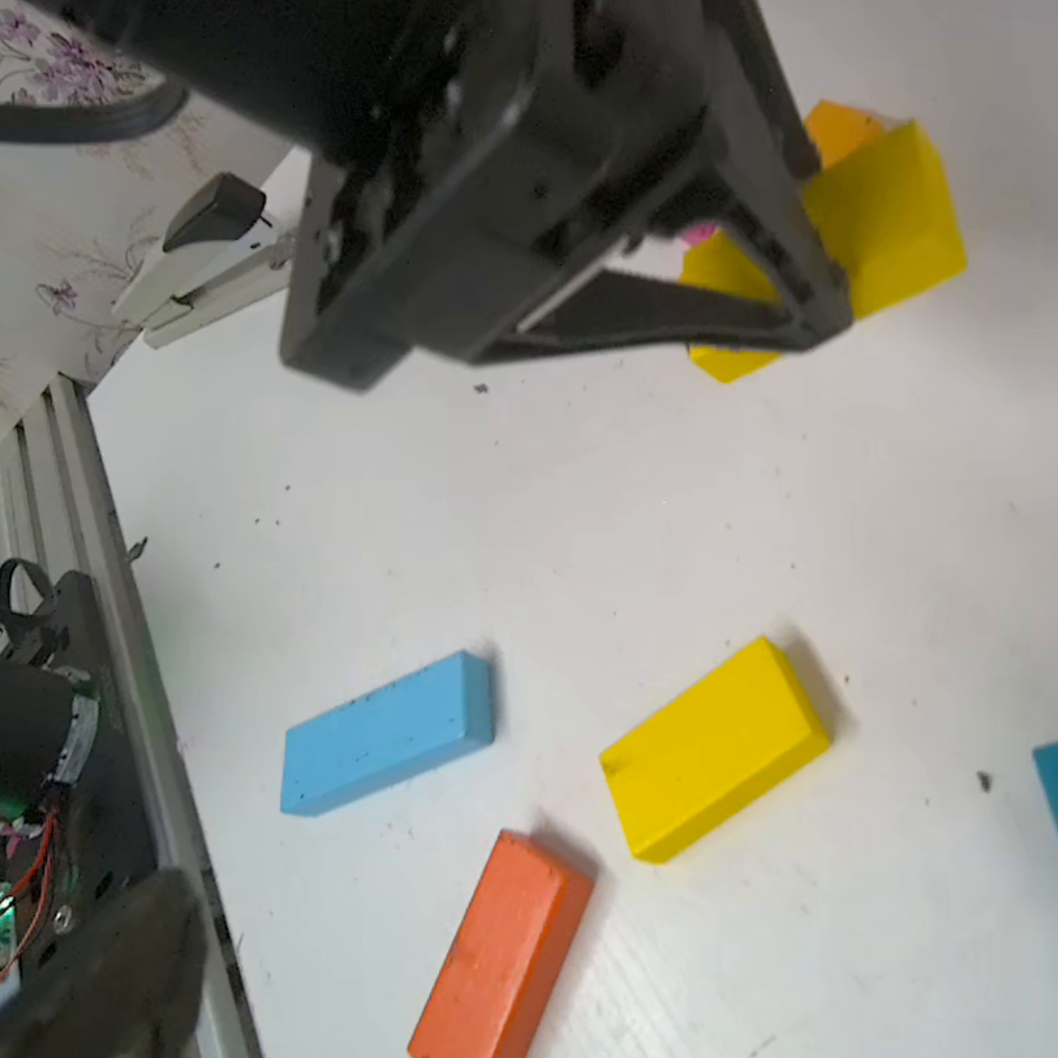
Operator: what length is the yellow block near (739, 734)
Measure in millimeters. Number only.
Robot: 61
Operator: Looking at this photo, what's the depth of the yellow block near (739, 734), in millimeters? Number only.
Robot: 237
